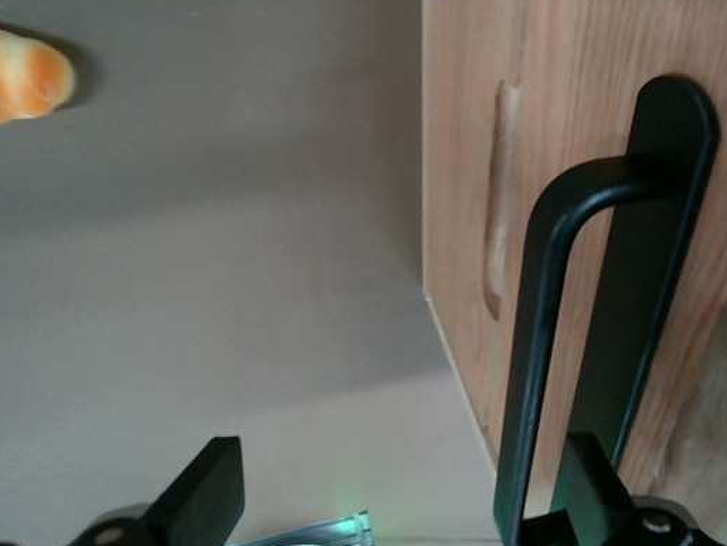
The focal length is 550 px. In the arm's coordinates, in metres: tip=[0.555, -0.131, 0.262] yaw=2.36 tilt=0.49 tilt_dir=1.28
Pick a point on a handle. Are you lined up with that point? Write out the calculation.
Handle: pixel (610, 332)
Spot straight below the gripper: (324, 110)
Offset right in the picture ≈ 0.066 m
Offset up in the picture ≈ 0.017 m, after correcting for the viewing angle (in raw pixels, the point is below the landing spot)
Picture right, in the arm's axes = (cos(yaw), sin(yaw)) = (cos(2.36), sin(2.36)) = (-0.710, 0.704)
Picture up, in the arm's axes = (-sin(yaw), cos(yaw)) = (-0.704, -0.710)
Move = offset right * picture right + offset up * picture up = 0.066 * (-0.710, 0.704) + 0.017 * (-0.704, -0.710) = (-0.059, 0.034) m
Goal = tip + move = (0.555, -0.131) + (-0.059, 0.034) = (0.496, -0.097) m
Length of the move = sqrt((-0.059)^2 + 0.034^2) = 0.068 m
Lined up (within 0.02 m)? 0.068 >= 0.02, so no
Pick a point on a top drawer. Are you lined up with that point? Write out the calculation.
Top drawer: pixel (621, 64)
Spot straight below the gripper: (324, 110)
Offset right in the picture ≈ 0.072 m
Offset up in the picture ≈ 0.090 m
Picture right, in the arm's axes = (cos(yaw), sin(yaw)) = (cos(2.36), sin(2.36)) = (-0.710, 0.704)
Picture up, in the arm's axes = (-sin(yaw), cos(yaw)) = (-0.704, -0.710)
Move = offset right * picture right + offset up * picture up = 0.072 * (-0.710, 0.704) + 0.090 * (-0.704, -0.710) = (-0.114, -0.013) m
Goal = tip + move = (0.555, -0.131) + (-0.114, -0.013) = (0.441, -0.144) m
Length of the move = sqrt((-0.114)^2 + (-0.013)^2) = 0.115 m
Lined up (within 0.02 m)? 0.115 >= 0.02, so no
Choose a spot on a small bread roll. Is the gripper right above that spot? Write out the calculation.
Small bread roll: pixel (21, 75)
Spot straight below the gripper: (324, 110)
Offset right in the picture ≈ -0.158 m
Offset up in the picture ≈ 0.047 m
Picture right, in the arm's axes = (cos(yaw), sin(yaw)) = (cos(2.36), sin(2.36)) = (-0.710, 0.704)
Picture up, in the arm's axes = (-sin(yaw), cos(yaw)) = (-0.704, -0.710)
Move = offset right * picture right + offset up * picture up = -0.158 * (-0.710, 0.704) + 0.047 * (-0.704, -0.710) = (0.079, -0.145) m
Goal = tip + move = (0.555, -0.131) + (0.079, -0.145) = (0.634, -0.276) m
Length of the move = sqrt(0.079^2 + (-0.145)^2) = 0.165 m
Lined up (within 0.02 m)? 0.165 >= 0.02, so no
